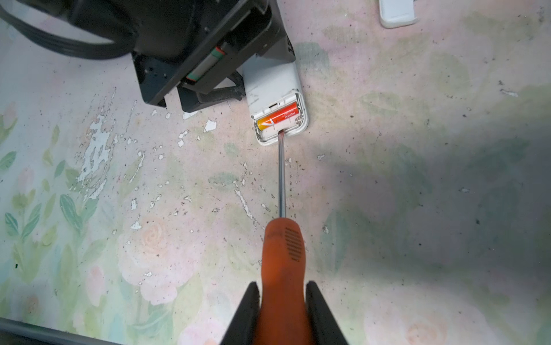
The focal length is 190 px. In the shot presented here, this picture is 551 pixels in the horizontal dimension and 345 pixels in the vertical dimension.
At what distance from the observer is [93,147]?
0.27 m

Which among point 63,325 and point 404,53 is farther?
point 63,325

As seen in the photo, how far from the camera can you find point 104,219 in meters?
0.25

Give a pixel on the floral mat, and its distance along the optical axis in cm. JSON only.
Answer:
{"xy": [149, 194], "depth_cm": 23.2}

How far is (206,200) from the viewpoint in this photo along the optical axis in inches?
8.28

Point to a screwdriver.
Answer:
(281, 254)

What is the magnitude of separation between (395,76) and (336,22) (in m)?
0.08

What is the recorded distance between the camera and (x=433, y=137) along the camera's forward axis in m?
0.16

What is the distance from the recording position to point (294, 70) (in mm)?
184

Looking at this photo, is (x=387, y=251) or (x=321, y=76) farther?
(x=321, y=76)

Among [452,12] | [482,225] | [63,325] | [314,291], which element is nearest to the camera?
[314,291]

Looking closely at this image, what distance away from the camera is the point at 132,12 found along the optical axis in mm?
83

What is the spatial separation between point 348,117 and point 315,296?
0.15 m

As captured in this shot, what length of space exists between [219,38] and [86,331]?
0.34m

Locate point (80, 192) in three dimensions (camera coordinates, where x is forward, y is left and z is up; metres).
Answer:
(0.264, 0.273, -0.015)

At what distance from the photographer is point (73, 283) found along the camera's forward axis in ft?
0.81

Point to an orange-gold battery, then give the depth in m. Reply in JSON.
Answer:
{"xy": [278, 118], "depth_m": 0.185}

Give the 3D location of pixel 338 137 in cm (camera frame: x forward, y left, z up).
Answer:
(18.1, -5.5, 3.8)

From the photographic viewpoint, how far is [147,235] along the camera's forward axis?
0.23 m

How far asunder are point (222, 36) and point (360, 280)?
7.36 inches
